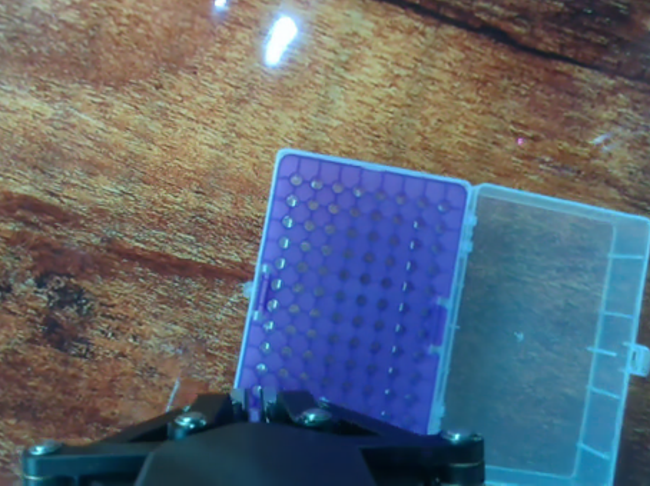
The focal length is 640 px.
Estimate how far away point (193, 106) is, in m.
0.318
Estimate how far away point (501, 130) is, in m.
0.316
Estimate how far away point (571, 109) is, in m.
0.316
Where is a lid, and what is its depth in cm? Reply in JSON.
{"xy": [549, 355], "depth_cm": 30.8}
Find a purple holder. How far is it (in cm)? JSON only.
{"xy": [354, 276], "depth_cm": 26.7}
